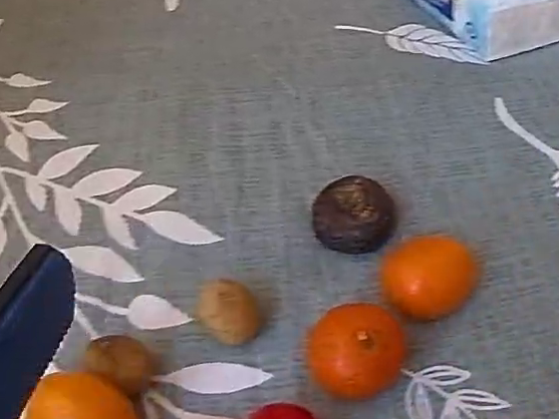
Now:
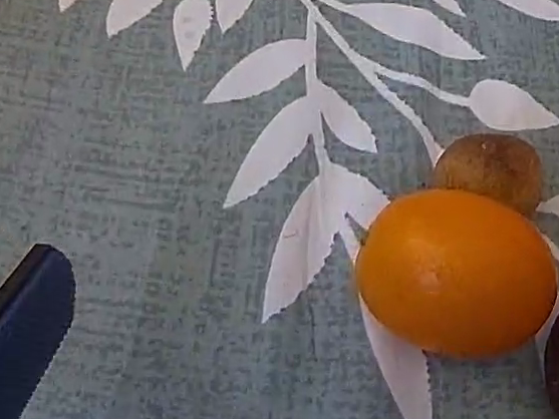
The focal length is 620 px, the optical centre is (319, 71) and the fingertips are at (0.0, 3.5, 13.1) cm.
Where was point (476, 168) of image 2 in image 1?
[94, 359]
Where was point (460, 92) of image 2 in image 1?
[122, 305]
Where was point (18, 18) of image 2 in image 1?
out of view
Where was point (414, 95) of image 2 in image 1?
[90, 310]
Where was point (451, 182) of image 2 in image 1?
[87, 368]
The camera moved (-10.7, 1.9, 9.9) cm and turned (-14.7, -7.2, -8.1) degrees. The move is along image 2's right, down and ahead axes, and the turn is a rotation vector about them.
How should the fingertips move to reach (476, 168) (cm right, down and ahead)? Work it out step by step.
Match in image 1: (94, 359)
Lens distortion: too large to triangulate
Estimated depth ≈ 14.2 cm
Right of the camera = (x - centre x) * depth / focal length = (476 - 319) * 14.2 / 620 = 3.6 cm
Down from the camera = (y - centre y) * depth / focal length = (168 - 71) * 14.2 / 620 = 2.2 cm
From the fingertips = (right, down, depth) - fingertips = (3.6, 2.2, 14.2) - (0.0, 3.5, 13.1) = (3.6, -1.3, 1.1) cm
If I closed now, would that point be between the fingertips? maybe
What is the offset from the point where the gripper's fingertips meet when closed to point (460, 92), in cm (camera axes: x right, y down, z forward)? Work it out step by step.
Match in image 1: (122, 305)
Lens distortion: too large to triangulate
Estimated depth ≈ 18.4 cm
Right of the camera = (x - centre x) * depth / focal length = (460 - 319) * 18.4 / 620 = 4.2 cm
Down from the camera = (y - centre y) * depth / focal length = (92 - 71) * 18.4 / 620 = 0.6 cm
From the fingertips = (right, down, depth) - fingertips = (4.2, 0.6, 18.4) - (0.0, 3.5, 13.1) = (4.2, -2.9, 5.3) cm
If I closed now, would that point be between the fingertips? no
